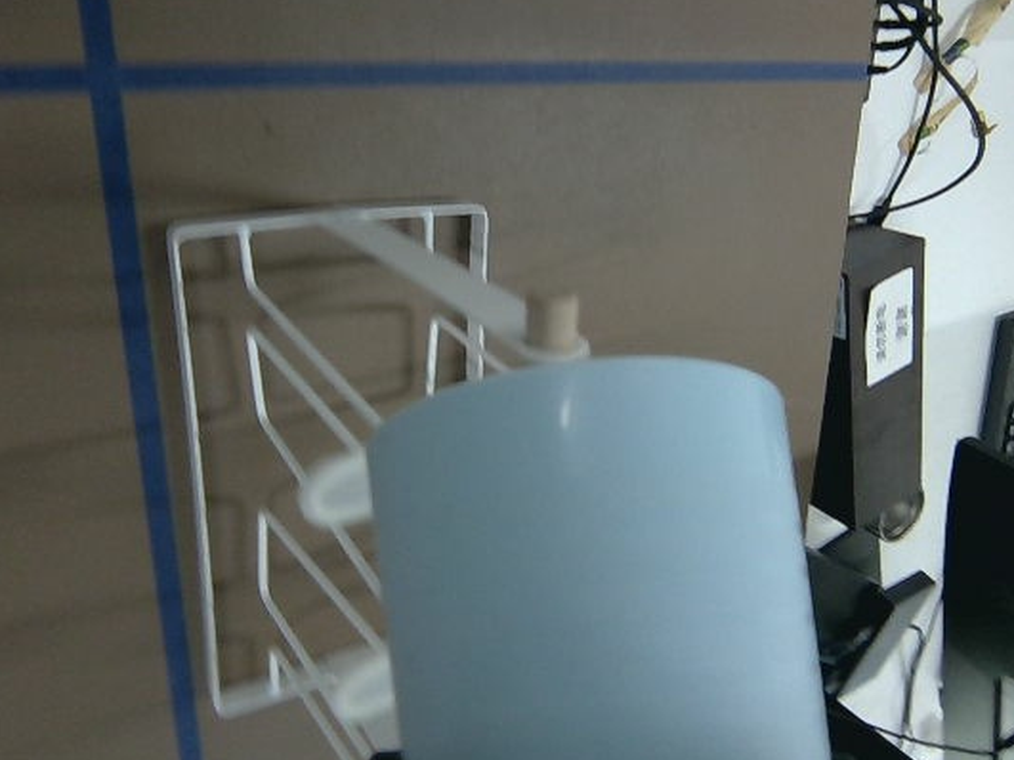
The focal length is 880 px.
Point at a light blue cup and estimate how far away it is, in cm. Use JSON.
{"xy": [594, 577], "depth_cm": 11.3}
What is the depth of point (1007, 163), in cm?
77.2
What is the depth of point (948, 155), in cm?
72.6
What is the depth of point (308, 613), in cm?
41.6
